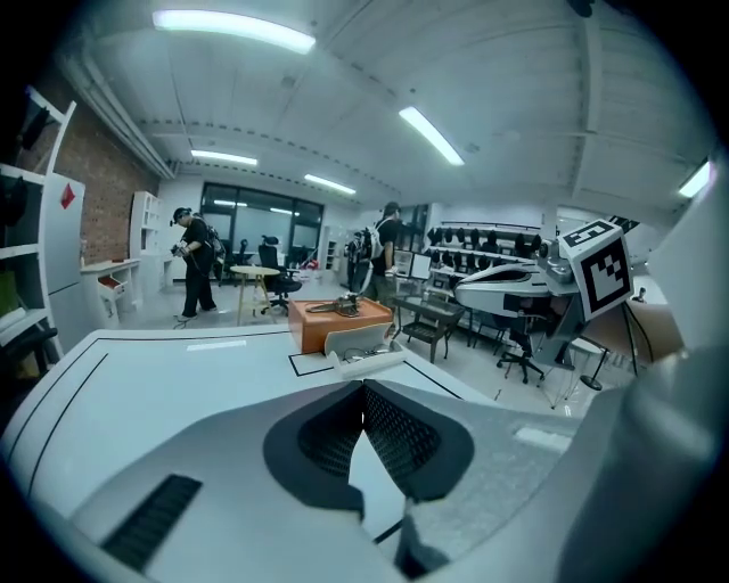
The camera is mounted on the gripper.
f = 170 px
Prompt: Tell me the distance from the camera to the case at (366, 349). (in metres) Number only.
Response: 0.39

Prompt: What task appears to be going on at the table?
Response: It isn't clear, but the gripper seems to be facing items on the table, perhaps to handle them.

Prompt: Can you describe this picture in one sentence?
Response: A fisheye view from a gripper shows a white table with an orange box on it, another device bearing a black-and-white marker cube, and people standing in a workshop-like office with shelves and chairs.

Prompt: What's the depth of the surface at (335, 342) in this frame? (in metres) Number only.
Response: 0.34

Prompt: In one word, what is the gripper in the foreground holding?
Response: Nothing

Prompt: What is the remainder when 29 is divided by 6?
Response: The remainder is 5

